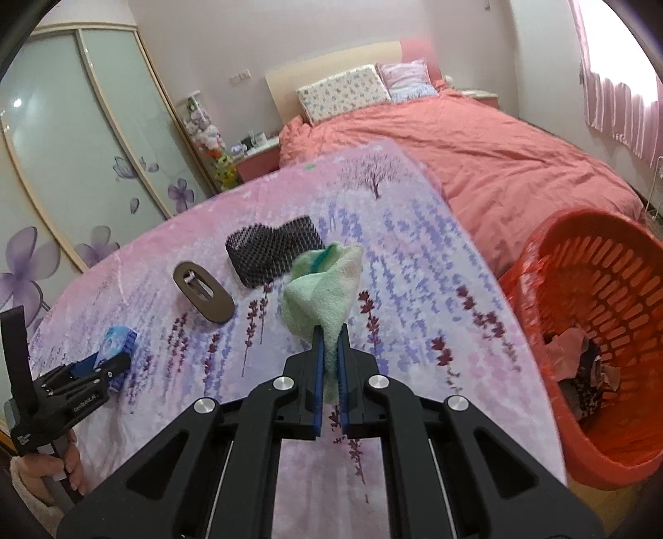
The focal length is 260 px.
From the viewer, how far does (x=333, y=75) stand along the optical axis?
62.05 inches

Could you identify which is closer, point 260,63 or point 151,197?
point 151,197

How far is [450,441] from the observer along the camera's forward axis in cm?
5.6

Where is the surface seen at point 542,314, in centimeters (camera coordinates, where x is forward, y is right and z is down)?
(13.8, 15.5, 3.3)

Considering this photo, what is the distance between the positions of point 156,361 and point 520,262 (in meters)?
0.332

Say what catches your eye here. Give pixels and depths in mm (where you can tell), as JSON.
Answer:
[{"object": "orange slotted basket", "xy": [613, 298]}, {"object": "light green cloth", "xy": [323, 290], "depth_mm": 127}]

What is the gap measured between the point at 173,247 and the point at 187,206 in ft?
5.407

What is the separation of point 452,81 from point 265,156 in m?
1.774

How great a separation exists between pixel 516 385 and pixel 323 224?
8.50 inches

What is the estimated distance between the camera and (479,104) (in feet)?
4.032

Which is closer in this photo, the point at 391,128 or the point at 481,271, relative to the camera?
the point at 481,271

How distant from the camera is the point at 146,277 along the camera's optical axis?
312mm

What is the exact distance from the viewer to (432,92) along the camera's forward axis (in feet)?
4.976

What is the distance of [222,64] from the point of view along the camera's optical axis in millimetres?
1418

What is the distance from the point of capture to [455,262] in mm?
170

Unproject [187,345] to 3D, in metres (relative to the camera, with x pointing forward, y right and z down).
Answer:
(0.191, -0.126, 0.067)

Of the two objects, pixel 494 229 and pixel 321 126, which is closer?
pixel 494 229

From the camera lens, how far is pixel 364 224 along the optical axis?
0.234 m
